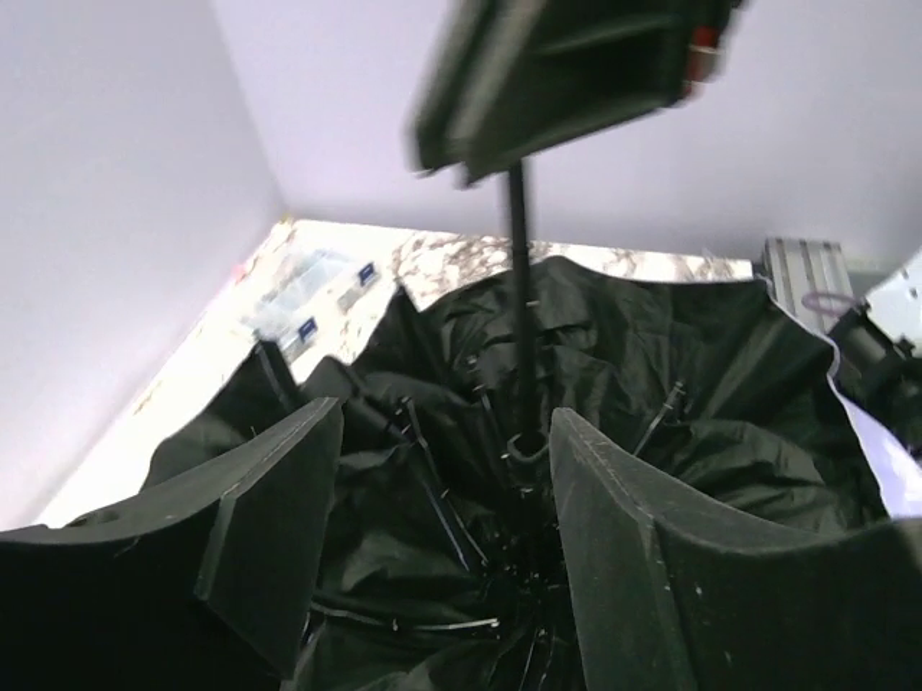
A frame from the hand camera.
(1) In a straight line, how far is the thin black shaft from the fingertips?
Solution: 7 centimetres
